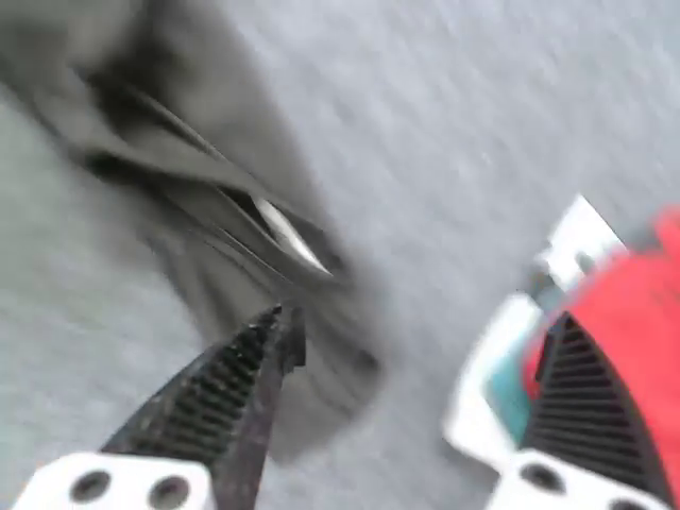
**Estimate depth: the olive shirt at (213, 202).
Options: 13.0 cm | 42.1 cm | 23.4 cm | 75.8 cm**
23.4 cm

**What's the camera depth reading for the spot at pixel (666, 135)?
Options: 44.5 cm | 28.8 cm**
28.8 cm

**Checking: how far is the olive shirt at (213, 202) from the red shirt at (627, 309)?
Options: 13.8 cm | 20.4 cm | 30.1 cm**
20.4 cm

